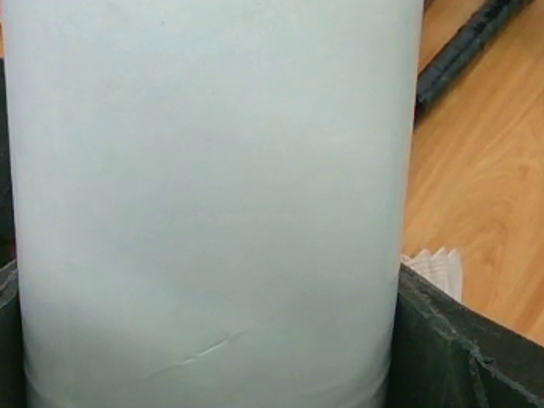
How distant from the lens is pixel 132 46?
79 mm

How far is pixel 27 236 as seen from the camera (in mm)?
95

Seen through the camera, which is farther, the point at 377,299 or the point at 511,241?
the point at 511,241

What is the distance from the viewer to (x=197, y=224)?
84 millimetres

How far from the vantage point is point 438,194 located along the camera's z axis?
0.45m

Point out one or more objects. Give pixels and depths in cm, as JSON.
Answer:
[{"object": "tube", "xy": [214, 116], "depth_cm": 8.1}]

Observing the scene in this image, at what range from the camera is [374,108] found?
92mm

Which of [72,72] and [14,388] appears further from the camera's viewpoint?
[14,388]

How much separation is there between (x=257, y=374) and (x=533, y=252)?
0.36 metres

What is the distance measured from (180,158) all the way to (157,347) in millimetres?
25

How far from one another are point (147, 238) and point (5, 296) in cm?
4.1

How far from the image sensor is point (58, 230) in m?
0.09

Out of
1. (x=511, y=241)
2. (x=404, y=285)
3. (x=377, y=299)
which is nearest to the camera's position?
(x=377, y=299)

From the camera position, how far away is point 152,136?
0.08 metres

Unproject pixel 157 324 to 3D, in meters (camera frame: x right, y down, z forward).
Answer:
(-0.015, 0.015, 0.087)

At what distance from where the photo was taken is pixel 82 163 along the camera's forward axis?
0.278 ft

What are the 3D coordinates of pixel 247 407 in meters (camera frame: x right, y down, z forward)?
(-0.003, 0.027, 0.091)
